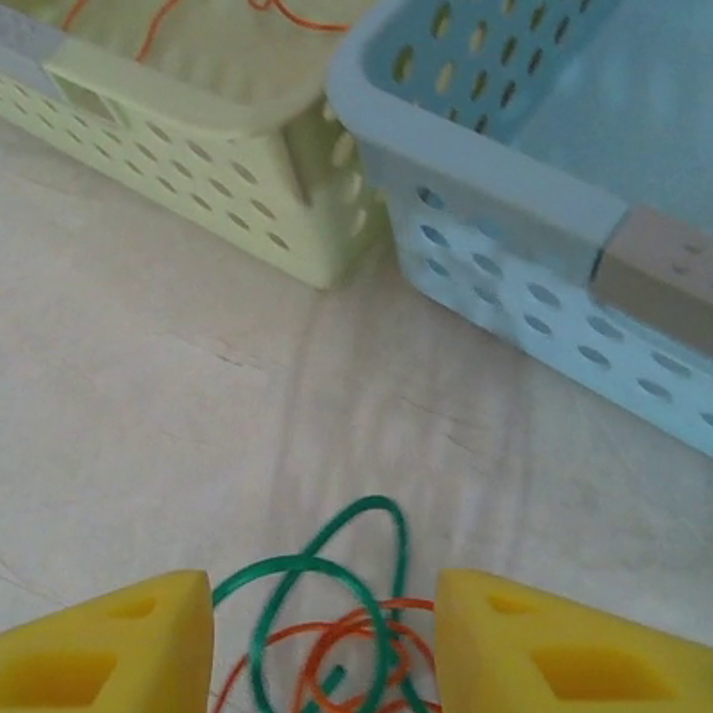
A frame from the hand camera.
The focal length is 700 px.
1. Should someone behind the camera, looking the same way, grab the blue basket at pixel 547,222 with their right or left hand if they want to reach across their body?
Left
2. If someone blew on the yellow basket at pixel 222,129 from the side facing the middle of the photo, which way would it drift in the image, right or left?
Left
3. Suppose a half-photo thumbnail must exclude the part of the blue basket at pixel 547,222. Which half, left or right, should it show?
Left
